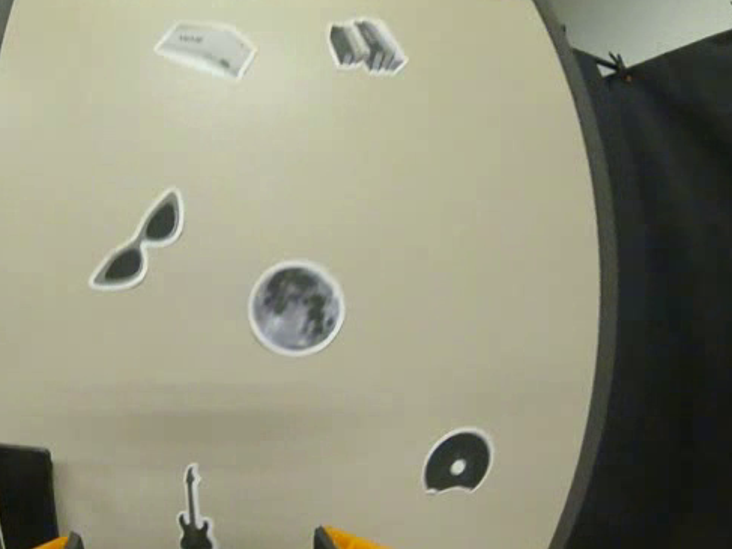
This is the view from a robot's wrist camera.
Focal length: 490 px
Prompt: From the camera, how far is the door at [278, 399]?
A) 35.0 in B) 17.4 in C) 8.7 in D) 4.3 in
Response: C)

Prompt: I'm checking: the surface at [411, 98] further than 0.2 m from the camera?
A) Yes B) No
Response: A)

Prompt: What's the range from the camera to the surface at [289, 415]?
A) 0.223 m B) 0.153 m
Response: A)

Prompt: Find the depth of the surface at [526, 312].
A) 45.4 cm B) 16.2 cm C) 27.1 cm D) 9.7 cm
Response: C)

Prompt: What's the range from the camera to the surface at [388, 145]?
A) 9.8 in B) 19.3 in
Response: A)

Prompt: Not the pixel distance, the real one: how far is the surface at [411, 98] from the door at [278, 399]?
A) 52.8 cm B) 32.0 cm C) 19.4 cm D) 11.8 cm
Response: C)

